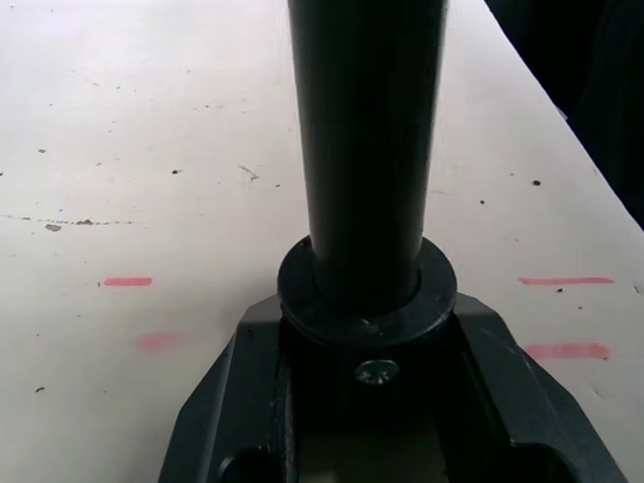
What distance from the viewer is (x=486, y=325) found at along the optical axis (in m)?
0.07

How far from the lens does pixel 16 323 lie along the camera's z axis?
0.332 feet

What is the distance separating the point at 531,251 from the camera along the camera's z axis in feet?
0.40

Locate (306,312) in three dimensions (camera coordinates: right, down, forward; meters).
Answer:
(-0.002, 0.011, 0.071)

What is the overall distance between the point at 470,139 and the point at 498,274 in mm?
59

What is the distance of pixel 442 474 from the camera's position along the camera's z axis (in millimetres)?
80

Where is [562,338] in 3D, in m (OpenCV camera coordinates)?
(0.052, 0.021, 0.102)

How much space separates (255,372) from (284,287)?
15 mm

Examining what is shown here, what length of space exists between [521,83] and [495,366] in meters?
0.15

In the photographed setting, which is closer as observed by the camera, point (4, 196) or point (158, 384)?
point (158, 384)

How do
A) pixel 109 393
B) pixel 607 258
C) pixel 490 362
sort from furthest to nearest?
pixel 607 258 → pixel 109 393 → pixel 490 362

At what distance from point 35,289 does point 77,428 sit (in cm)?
4.0

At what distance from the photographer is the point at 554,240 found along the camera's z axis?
12.5 cm

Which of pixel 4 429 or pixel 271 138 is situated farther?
pixel 271 138

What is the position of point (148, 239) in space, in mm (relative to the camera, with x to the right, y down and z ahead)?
(-45, 0, 120)

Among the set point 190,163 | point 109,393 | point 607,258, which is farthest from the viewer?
point 190,163

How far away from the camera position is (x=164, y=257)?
0.380 ft

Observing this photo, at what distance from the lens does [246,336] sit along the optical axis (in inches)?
2.84

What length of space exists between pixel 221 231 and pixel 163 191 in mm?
25

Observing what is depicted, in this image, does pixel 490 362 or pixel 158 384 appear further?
pixel 158 384

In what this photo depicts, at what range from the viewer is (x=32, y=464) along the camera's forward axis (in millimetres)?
80

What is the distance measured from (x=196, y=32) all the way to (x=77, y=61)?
0.168 feet

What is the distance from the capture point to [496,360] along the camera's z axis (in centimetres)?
6.6
